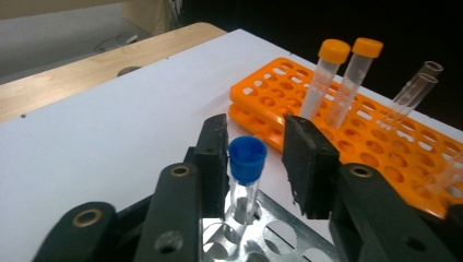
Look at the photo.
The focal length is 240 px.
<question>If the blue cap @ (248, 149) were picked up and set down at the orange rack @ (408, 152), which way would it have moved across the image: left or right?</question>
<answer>right</answer>
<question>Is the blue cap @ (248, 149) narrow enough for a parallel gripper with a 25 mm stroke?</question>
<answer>yep</answer>
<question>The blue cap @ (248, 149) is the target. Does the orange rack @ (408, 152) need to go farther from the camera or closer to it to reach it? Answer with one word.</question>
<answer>closer</answer>
